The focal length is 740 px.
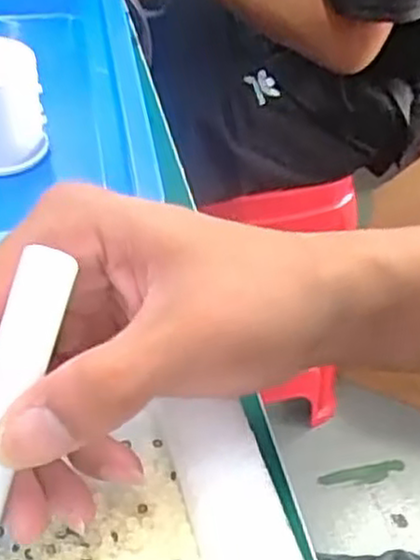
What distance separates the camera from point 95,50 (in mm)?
601

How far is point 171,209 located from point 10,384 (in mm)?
78

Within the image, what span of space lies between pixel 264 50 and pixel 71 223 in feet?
2.272

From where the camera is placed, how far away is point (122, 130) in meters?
0.672

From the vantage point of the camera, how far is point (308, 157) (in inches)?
35.56

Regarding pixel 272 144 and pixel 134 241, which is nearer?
pixel 134 241

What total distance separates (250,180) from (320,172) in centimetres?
9.0

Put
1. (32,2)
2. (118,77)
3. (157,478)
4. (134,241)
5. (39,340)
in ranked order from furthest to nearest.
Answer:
(118,77) > (32,2) > (157,478) > (134,241) > (39,340)

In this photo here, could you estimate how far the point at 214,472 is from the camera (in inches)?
9.65

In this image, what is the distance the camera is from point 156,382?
0.191 meters

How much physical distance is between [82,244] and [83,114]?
461mm

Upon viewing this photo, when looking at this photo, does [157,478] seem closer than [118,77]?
Yes

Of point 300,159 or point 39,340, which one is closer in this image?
point 39,340

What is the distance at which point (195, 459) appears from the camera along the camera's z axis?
0.817ft

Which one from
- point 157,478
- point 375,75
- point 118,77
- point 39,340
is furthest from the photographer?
point 375,75

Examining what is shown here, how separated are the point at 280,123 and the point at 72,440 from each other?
28.05 inches

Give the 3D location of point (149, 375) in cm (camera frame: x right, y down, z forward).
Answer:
(-1.6, 2.5, 18.9)

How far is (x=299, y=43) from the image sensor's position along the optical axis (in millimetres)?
779

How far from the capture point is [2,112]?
38.4 centimetres

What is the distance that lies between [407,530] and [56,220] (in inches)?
40.38

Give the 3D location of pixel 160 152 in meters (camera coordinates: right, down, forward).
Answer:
(-0.046, -0.114, 0.691)

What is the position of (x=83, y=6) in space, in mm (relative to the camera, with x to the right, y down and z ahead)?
(-94, -198, 568)

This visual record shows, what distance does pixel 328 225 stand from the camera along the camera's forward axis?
969 mm
